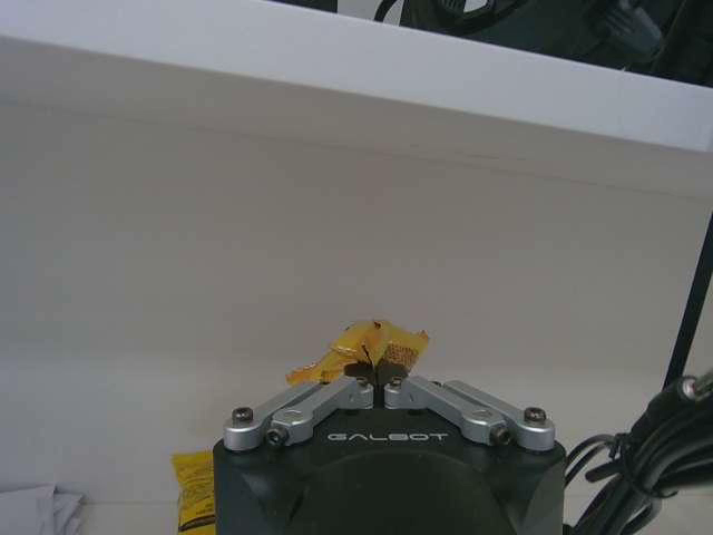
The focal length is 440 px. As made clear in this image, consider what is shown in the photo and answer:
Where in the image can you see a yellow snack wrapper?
(363, 348)

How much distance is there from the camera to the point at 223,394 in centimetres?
39.8

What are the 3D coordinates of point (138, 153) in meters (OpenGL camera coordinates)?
(-0.171, 0.095, -0.347)

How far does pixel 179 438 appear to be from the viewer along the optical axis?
0.398 metres

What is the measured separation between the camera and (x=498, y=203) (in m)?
0.406

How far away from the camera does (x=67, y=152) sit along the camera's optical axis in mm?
337

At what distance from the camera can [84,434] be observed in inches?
15.14

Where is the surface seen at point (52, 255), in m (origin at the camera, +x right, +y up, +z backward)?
(-0.244, 0.012, -0.351)

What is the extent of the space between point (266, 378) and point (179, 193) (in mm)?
180

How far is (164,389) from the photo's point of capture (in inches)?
15.33

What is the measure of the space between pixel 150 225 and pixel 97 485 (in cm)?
24.4

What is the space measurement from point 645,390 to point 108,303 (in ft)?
1.816

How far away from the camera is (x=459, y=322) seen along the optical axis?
1.382 ft

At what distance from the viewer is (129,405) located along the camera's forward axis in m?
0.387

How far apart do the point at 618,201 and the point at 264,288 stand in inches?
13.97
